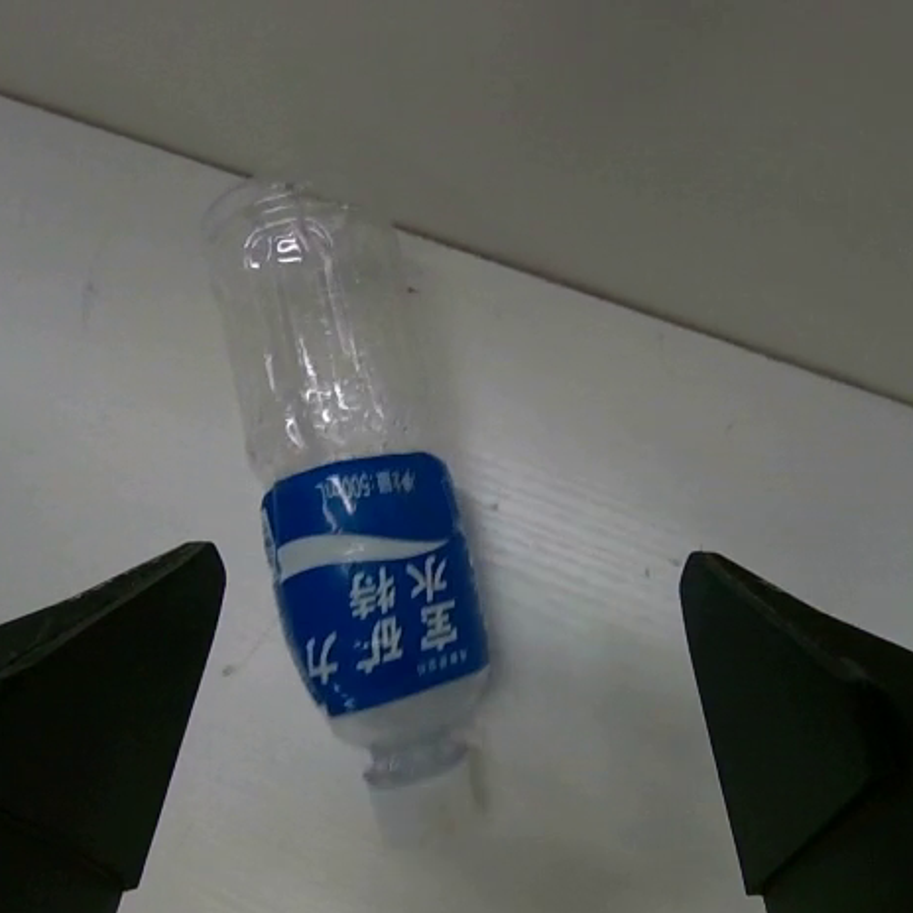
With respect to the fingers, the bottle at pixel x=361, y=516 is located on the left.
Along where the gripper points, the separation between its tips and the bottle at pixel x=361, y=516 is 5 cm.
